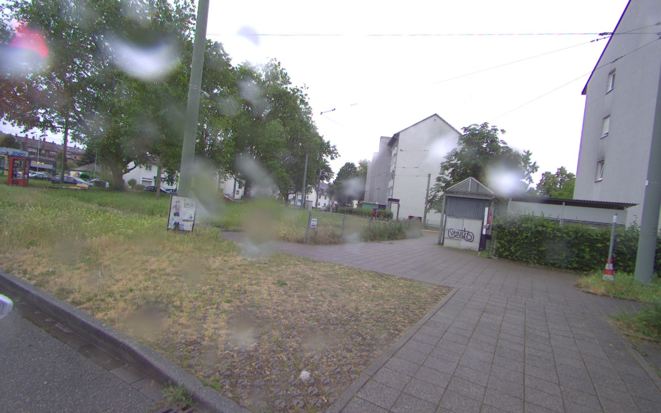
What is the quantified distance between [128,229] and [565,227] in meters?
13.4

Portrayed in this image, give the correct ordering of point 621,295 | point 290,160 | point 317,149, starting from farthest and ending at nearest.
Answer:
point 290,160 > point 317,149 > point 621,295

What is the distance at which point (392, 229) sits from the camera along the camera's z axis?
1838 cm

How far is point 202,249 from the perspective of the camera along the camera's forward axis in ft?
26.5

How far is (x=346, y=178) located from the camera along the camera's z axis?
75.7 m

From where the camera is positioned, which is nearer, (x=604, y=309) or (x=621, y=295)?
(x=604, y=309)

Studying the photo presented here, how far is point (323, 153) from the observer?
4915cm

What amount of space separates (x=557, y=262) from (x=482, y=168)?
28750 millimetres

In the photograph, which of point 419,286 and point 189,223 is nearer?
point 419,286

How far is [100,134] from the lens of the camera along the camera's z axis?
25994 mm

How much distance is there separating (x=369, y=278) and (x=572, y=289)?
514 centimetres

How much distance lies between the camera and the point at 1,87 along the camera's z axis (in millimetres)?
26454

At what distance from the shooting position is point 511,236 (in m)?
12.3

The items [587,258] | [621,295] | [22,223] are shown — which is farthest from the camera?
[587,258]

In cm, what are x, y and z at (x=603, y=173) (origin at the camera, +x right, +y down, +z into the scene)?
(1640, -247, 2052)

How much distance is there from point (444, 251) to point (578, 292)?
5630mm

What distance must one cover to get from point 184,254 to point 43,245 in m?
2.41

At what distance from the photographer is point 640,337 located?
16.6 ft

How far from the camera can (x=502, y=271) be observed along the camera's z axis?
9.84 meters

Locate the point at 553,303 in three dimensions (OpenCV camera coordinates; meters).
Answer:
(4.31, 1.64, 6.61)

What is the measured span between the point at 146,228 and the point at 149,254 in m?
1.32

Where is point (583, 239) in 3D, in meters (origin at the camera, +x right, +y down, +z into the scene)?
(8.29, 0.74, 11.21)

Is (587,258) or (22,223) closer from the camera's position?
(22,223)
